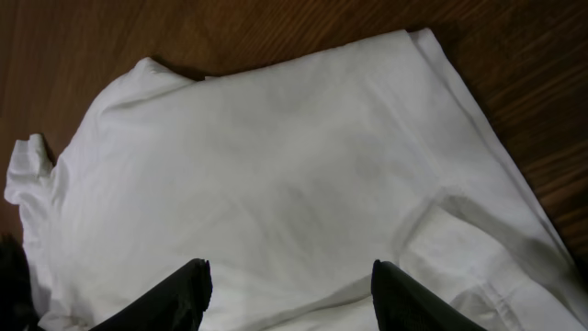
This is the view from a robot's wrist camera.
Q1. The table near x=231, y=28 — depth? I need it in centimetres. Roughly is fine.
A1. About 20 centimetres from the camera.

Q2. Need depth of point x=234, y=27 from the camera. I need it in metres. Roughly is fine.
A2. That's 0.19 metres.

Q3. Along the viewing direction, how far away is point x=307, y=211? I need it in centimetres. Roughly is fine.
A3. About 18 centimetres.

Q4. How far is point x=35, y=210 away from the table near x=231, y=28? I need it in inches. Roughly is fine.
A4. That's roughly 19 inches.

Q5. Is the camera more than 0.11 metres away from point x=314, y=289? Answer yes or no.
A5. Yes.

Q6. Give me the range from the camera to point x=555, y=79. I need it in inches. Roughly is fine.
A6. Its depth is about 4 inches.

